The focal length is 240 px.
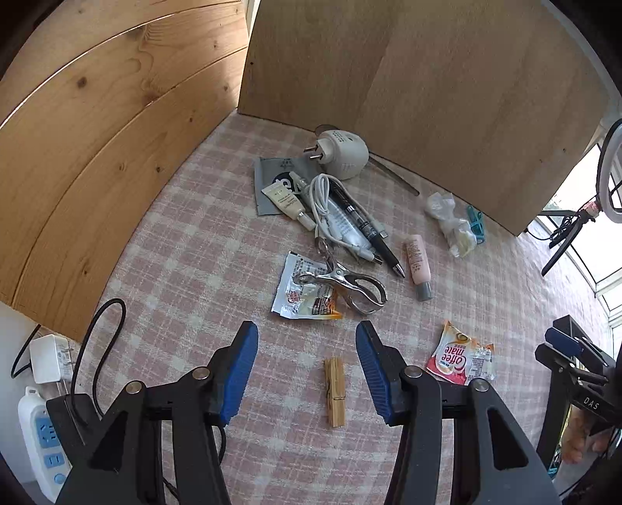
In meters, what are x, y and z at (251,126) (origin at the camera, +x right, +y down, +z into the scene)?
(-0.077, -0.192, 0.287)

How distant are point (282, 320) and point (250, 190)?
5.48 inches

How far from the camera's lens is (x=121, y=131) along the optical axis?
5.36 inches

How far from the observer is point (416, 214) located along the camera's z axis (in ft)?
0.912

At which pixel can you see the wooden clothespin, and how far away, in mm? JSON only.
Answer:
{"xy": [335, 391], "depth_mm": 166}

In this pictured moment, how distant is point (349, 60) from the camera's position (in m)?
0.211

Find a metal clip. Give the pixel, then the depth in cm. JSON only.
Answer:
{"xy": [344, 286], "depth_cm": 19.4}

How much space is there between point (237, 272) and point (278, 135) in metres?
0.200

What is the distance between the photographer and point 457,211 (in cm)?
30.4

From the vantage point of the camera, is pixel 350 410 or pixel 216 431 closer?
pixel 216 431

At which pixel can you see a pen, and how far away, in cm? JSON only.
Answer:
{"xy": [369, 229], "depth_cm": 23.8}

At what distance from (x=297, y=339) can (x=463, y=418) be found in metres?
0.147

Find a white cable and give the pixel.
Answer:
(320, 189)

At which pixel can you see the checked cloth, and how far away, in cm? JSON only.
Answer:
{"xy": [187, 249], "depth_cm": 20.1}

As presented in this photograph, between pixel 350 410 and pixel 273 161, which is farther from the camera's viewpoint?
pixel 273 161

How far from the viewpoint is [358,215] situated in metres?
0.244

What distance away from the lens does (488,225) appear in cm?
31.5

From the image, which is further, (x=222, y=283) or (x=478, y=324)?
(x=478, y=324)

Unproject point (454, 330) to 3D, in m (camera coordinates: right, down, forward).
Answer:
(0.156, 0.071, 0.211)

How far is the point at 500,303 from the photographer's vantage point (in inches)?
10.00

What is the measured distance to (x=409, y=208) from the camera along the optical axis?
279 mm

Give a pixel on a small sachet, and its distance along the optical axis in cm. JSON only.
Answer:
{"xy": [299, 295], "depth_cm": 20.0}

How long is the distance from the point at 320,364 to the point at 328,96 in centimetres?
31.2
